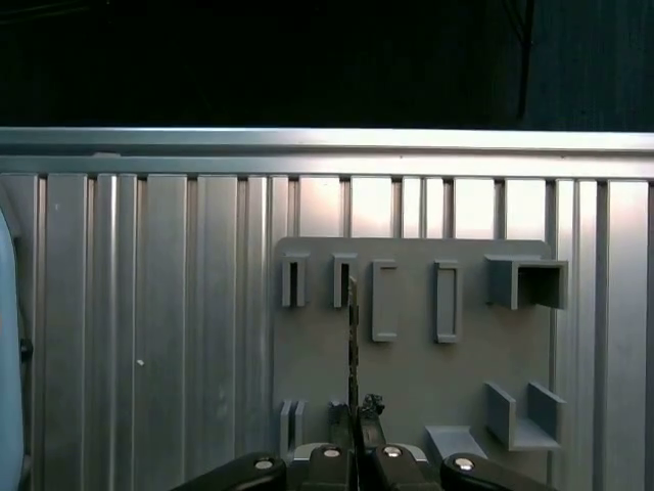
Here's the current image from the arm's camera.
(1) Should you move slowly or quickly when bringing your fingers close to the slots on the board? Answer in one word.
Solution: Slowly
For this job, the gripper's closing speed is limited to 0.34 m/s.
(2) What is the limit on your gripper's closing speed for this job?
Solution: 0.34 m/s
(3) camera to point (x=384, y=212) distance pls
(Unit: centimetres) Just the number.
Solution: 31.0
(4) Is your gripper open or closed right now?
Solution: Your gripper looks closed, with its fingers together.
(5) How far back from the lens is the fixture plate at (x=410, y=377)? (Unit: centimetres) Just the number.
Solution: 30.3
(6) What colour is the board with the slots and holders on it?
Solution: The board is grey.
